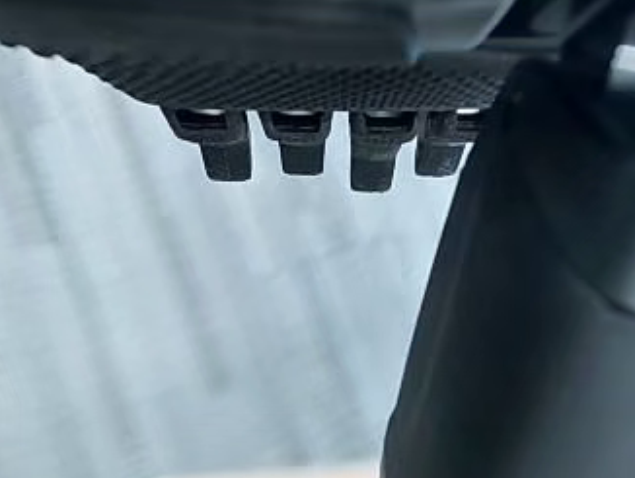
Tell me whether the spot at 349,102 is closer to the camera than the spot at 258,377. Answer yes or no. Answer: yes
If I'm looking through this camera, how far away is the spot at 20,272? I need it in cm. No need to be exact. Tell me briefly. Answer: Maybe 63cm.
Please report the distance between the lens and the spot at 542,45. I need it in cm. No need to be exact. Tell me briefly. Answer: Somewhere near 5cm.
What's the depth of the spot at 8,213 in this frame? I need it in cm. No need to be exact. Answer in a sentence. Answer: The spot at 8,213 sits about 65cm away.
